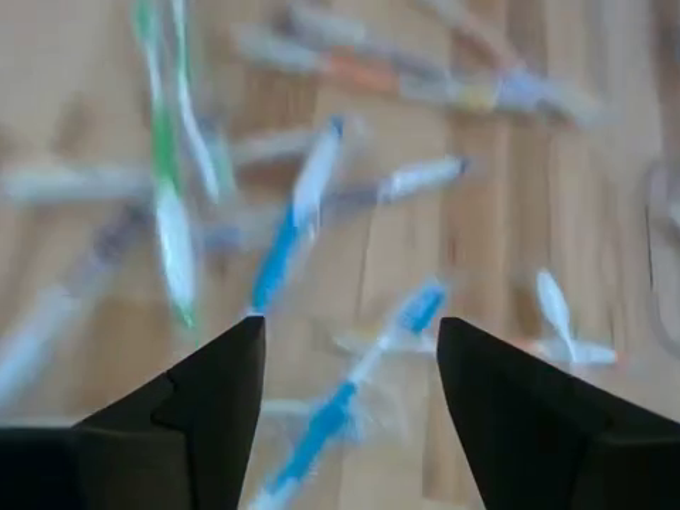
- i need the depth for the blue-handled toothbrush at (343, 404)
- Around 0.238m
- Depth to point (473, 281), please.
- Around 0.282m
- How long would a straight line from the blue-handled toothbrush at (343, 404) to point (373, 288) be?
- Around 0.065m
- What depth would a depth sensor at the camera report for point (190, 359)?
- Around 0.080m
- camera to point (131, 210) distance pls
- Around 0.229m
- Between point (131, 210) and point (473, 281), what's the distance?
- Around 0.198m
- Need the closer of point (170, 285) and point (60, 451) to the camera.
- Point (60, 451)
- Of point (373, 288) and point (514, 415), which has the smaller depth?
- Point (514, 415)
